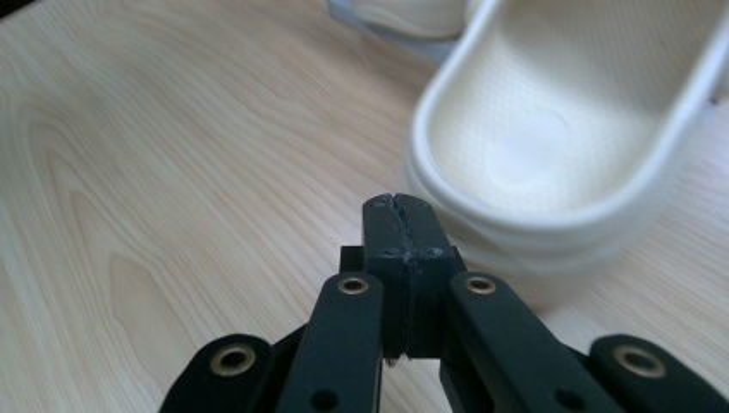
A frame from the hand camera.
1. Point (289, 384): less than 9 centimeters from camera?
Yes
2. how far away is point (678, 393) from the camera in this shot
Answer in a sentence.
I'd estimate 5.0 centimeters.
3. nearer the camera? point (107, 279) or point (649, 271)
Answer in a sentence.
Point (649, 271) sits closer.
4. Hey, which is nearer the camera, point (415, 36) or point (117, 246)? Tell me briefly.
Point (117, 246).
